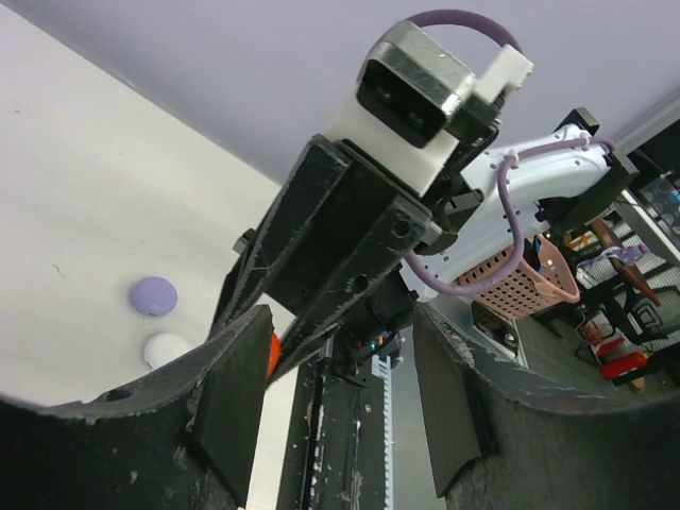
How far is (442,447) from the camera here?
0.102 m

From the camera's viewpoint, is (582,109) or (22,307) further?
(582,109)

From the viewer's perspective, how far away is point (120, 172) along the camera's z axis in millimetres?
560

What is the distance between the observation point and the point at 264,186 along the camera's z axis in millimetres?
755

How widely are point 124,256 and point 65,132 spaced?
0.650 feet

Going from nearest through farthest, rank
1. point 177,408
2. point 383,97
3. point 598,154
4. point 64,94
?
point 177,408, point 383,97, point 598,154, point 64,94

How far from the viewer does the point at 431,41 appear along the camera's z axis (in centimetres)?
16.6

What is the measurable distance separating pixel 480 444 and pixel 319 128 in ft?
2.486

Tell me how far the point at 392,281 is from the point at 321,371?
164mm

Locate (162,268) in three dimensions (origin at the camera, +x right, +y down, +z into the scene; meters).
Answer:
(-0.231, 0.018, 0.518)

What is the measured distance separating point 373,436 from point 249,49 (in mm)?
639

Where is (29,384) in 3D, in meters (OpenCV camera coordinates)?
(-0.282, 0.115, 0.364)

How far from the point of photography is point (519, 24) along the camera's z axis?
663mm

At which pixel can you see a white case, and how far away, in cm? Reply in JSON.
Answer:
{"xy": [165, 349], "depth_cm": 44.5}

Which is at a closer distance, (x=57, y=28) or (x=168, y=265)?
(x=168, y=265)

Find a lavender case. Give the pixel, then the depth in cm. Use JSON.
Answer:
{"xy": [154, 294], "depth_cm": 47.2}

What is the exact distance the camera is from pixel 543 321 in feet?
12.070

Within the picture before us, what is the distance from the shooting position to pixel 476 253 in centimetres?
52.5

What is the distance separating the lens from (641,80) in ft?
2.372
